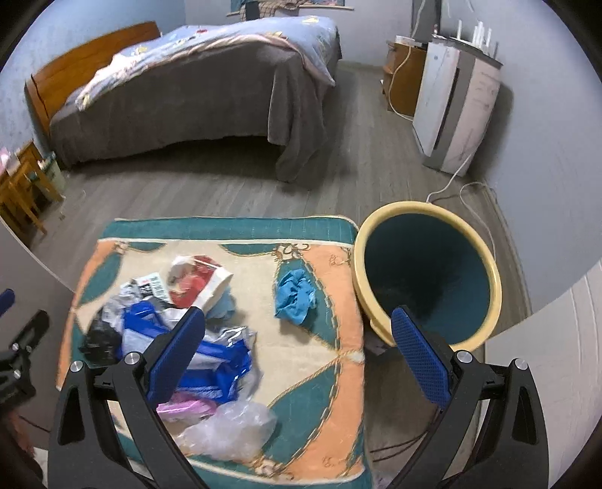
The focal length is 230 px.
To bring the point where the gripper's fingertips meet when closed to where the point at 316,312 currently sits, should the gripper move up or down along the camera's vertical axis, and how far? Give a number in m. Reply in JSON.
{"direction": "down", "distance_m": 0.046}

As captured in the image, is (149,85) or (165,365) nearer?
(165,365)

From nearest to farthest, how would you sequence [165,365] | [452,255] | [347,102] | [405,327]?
[165,365], [405,327], [452,255], [347,102]

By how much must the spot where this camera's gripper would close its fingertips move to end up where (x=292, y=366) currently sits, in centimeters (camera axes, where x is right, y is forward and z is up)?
(-0.7, 11.5, -10.3)

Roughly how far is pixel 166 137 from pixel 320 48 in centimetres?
71.4

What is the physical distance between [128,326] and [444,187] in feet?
3.420

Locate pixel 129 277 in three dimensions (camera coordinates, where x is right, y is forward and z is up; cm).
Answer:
(-29.0, 32.1, -5.3)

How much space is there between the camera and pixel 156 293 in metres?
0.278

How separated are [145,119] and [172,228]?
0.765 m

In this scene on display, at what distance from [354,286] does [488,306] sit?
0.735 feet

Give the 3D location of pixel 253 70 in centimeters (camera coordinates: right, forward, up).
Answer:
(-13.4, 54.6, 53.2)

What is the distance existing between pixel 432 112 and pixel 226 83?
2.706 feet

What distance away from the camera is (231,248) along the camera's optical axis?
0.343 metres

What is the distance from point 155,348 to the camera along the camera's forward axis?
6.8cm

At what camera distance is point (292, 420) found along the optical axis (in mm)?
204

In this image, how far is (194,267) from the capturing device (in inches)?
10.62

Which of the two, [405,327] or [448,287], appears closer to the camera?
[405,327]

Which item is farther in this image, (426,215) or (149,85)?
(149,85)

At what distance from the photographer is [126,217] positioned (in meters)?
0.728

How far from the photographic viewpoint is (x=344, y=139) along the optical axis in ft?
3.231

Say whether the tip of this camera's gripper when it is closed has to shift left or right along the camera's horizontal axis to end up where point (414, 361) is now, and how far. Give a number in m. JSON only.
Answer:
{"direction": "right", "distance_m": 0.047}

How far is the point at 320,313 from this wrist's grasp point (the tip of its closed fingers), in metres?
0.161

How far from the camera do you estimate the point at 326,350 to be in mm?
252

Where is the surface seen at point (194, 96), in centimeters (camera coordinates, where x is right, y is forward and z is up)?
(-36.9, 63.6, 53.4)

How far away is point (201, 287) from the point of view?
25.9cm

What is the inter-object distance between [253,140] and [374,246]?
2.769ft

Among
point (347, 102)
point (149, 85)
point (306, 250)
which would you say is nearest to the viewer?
point (306, 250)
